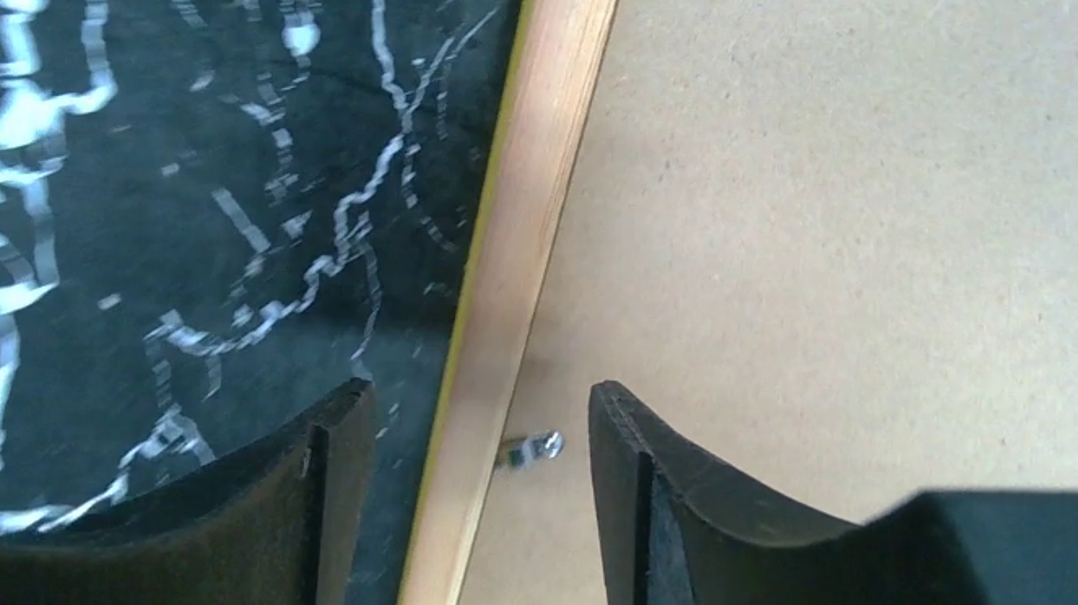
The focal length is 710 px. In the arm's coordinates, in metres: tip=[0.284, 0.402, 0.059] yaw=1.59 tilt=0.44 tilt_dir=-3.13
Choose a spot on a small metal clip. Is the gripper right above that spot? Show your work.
Small metal clip: at (525, 448)
Going straight down, the gripper lands at: (480, 347)
Error right in the image ≈ 0.010 m
Error up in the image ≈ -0.033 m
Image right, in the arm's axes = (cos(yaw), sin(yaw)) = (cos(1.59), sin(1.59)) = (-0.019, 1.000)
Image up, in the arm's axes = (-sin(yaw), cos(yaw)) = (-1.000, -0.019)
Move = error right × image right + error up × image up = 0.010 × (-0.019, 1.000) + (-0.033) × (-1.000, -0.019) = (0.033, 0.011) m
New position = tip + move = (0.284, 0.402) + (0.033, 0.011) = (0.317, 0.413) m
Length of the move = √(0.033² + 0.011²) = 0.035 m
Lined up (within 0.02 m)? 0.035 ≥ 0.02, so no
